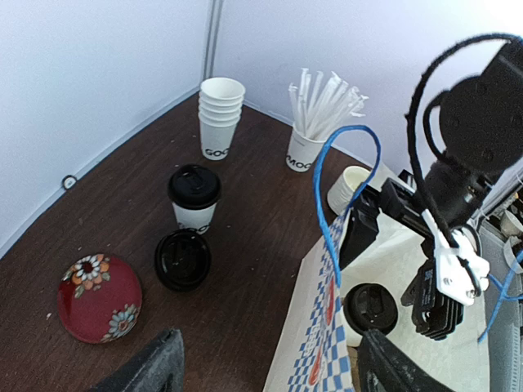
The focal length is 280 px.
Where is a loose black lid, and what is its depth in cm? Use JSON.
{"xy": [181, 258], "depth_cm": 40.4}
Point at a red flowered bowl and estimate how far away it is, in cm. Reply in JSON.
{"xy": [100, 296], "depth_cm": 38.2}
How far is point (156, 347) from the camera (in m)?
0.076
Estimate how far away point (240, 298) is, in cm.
45.1
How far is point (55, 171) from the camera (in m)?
0.471
